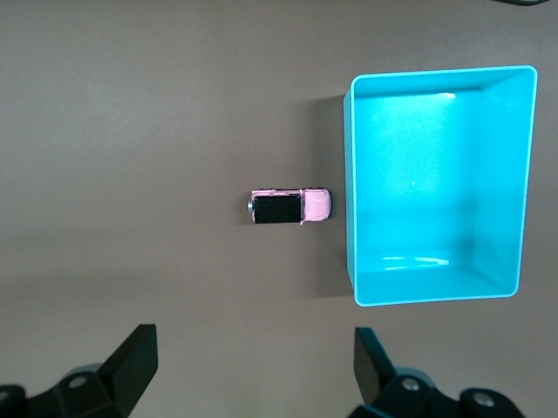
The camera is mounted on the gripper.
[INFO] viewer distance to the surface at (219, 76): 0.518 meters
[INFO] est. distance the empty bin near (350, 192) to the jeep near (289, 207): 0.095 meters
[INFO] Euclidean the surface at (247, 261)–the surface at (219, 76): 0.303 meters
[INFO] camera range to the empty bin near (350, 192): 0.487 meters
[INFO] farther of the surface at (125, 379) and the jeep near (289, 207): the jeep near (289, 207)
